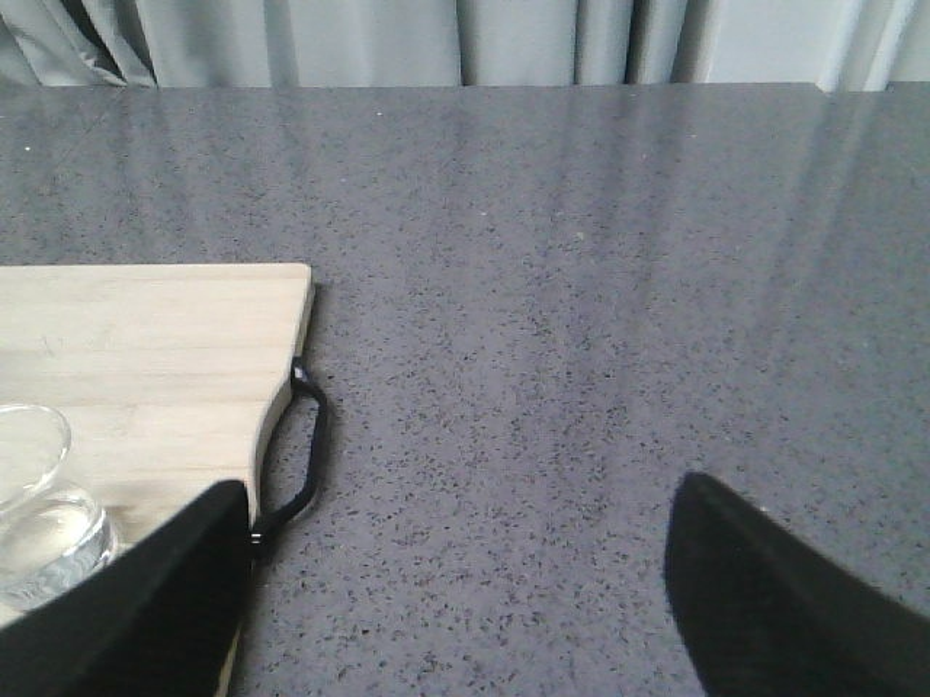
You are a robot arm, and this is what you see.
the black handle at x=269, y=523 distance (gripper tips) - 200 mm
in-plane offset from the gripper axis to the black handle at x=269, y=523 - left by 81 mm, down by 106 mm
